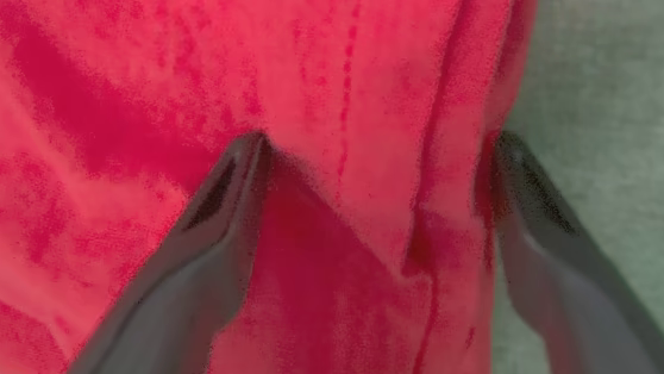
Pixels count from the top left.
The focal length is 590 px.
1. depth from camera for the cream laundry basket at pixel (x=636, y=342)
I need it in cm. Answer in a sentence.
No cream laundry basket in view, so I can't say.
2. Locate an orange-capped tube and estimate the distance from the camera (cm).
This image doesn't seem to have an orange-capped tube in it.
